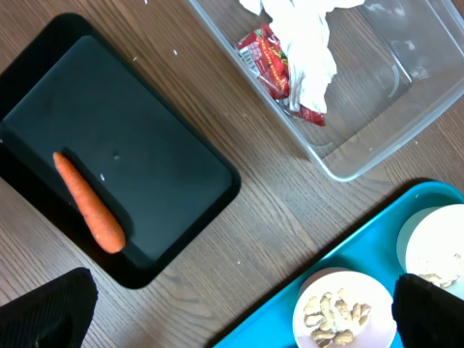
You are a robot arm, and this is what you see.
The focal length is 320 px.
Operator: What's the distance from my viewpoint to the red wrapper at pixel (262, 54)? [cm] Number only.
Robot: 34.9
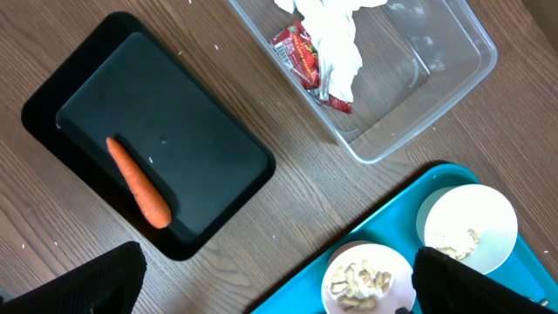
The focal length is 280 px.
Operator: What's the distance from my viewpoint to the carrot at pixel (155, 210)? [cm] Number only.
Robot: 36.4
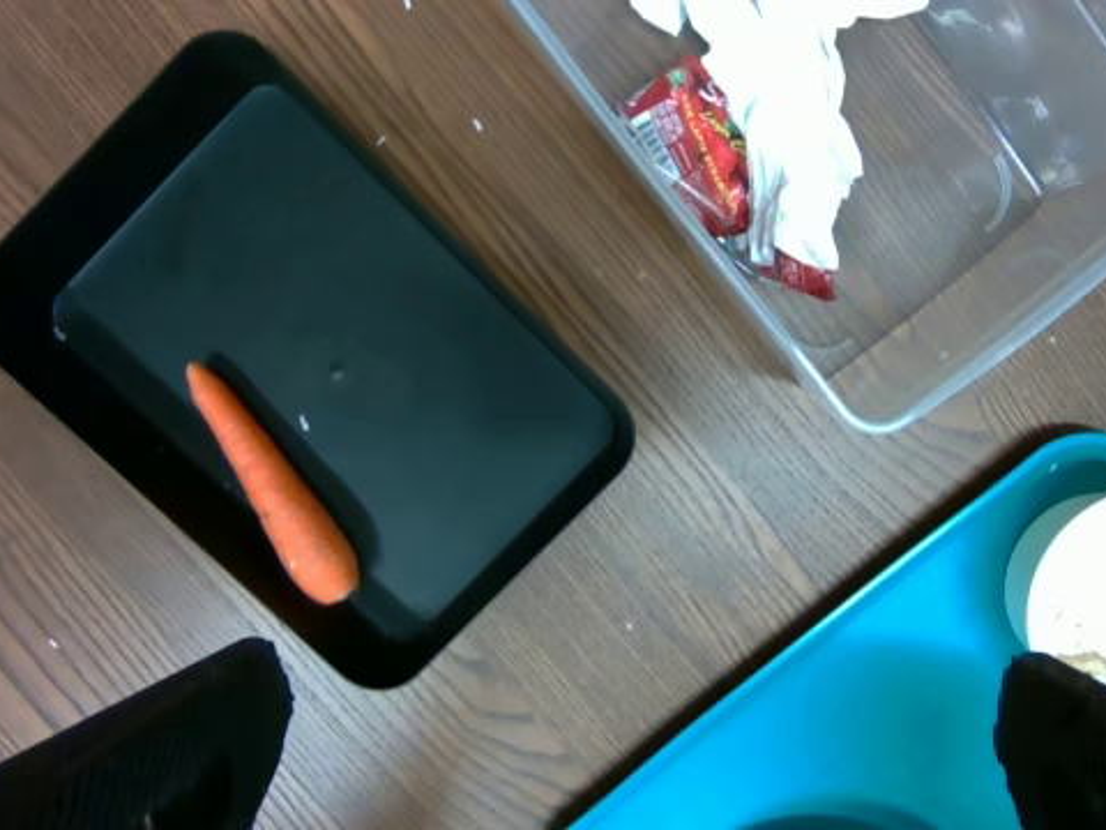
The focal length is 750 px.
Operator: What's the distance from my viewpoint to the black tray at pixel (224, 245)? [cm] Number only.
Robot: 37.0
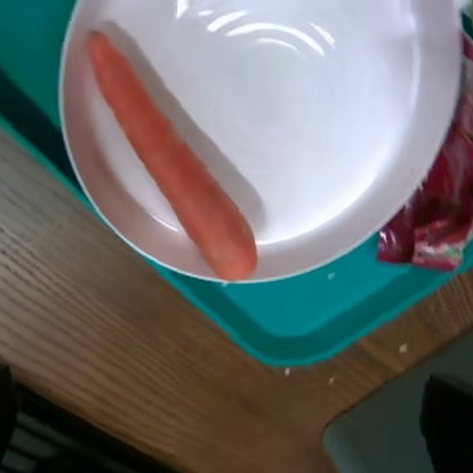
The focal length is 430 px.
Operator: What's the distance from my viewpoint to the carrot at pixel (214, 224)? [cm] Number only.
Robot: 20.6
